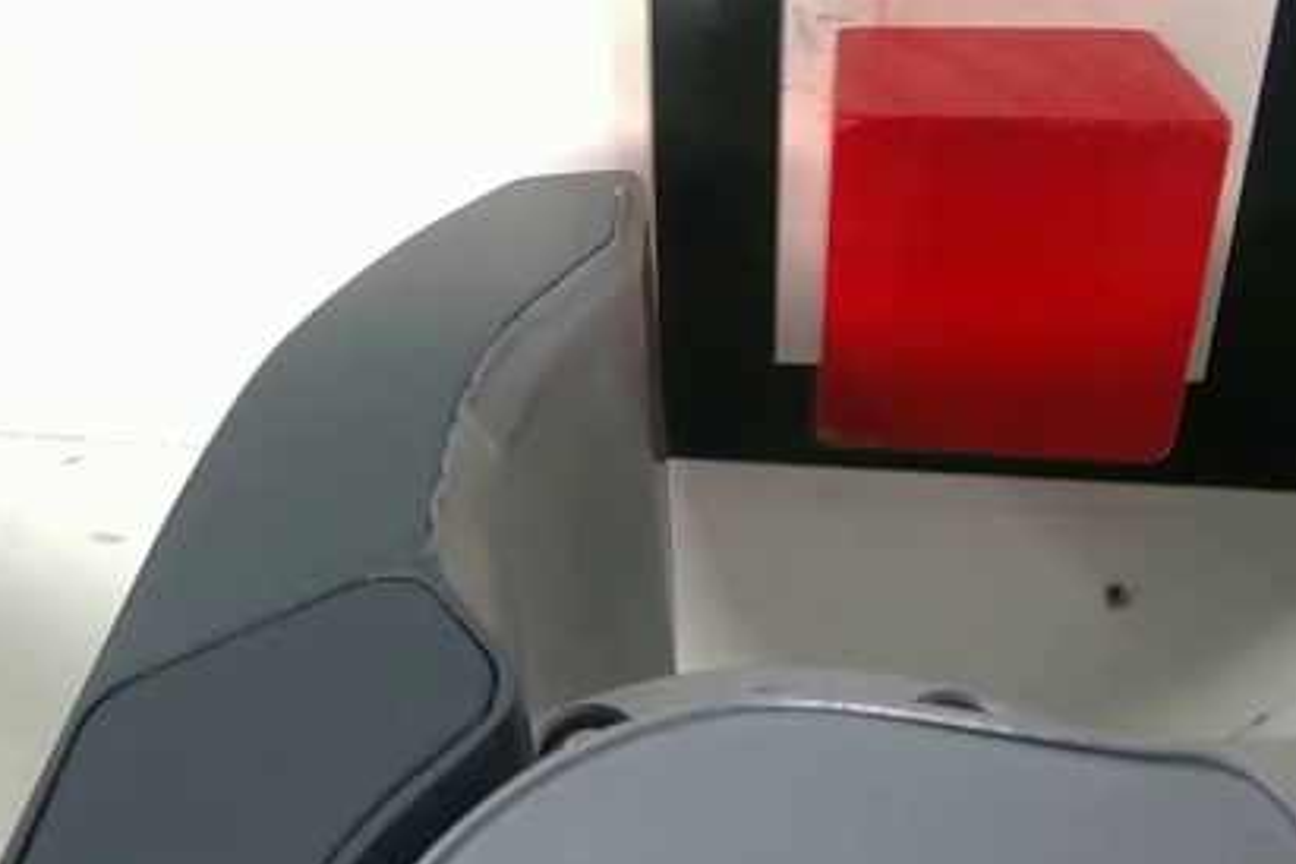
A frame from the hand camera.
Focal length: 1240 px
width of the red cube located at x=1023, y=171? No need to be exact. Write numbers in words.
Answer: forty-one millimetres
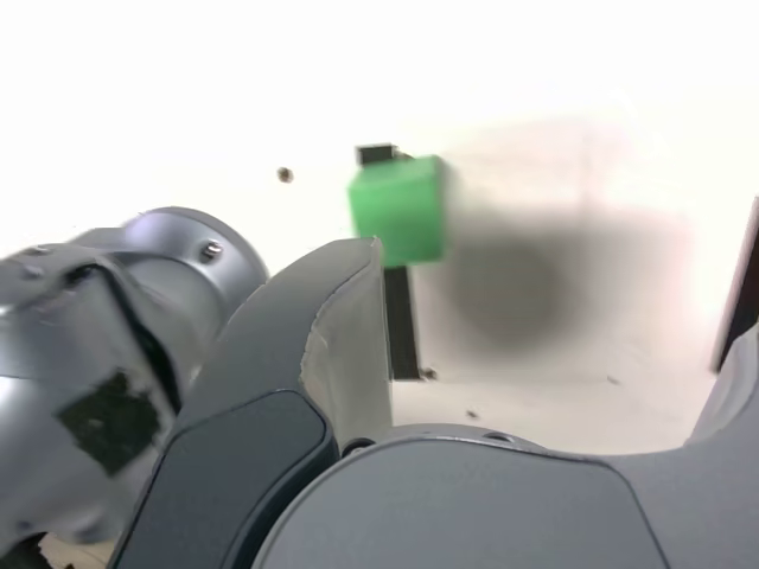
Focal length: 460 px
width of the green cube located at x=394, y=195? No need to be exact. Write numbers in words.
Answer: forty millimetres
